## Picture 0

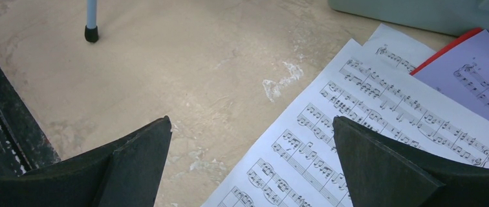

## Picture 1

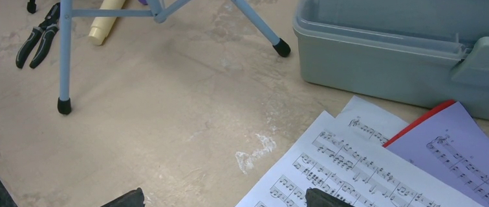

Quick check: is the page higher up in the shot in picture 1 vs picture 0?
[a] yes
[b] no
b

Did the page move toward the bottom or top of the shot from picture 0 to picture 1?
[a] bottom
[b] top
a

